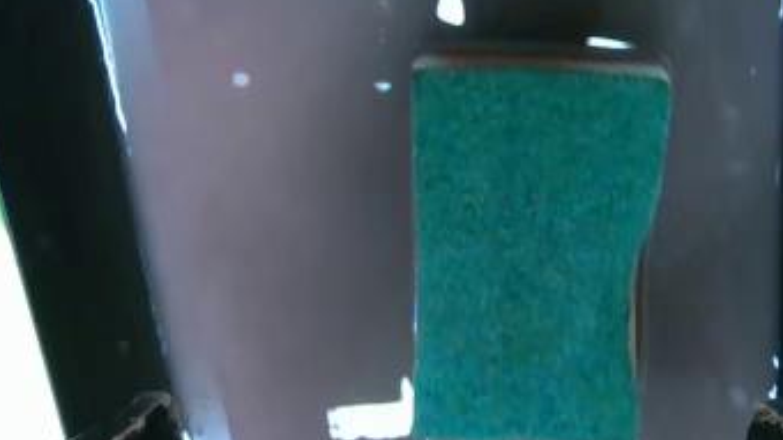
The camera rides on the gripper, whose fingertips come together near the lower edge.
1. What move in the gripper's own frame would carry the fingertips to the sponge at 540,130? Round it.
1 inch to the right, 0 inches up, 3 inches forward
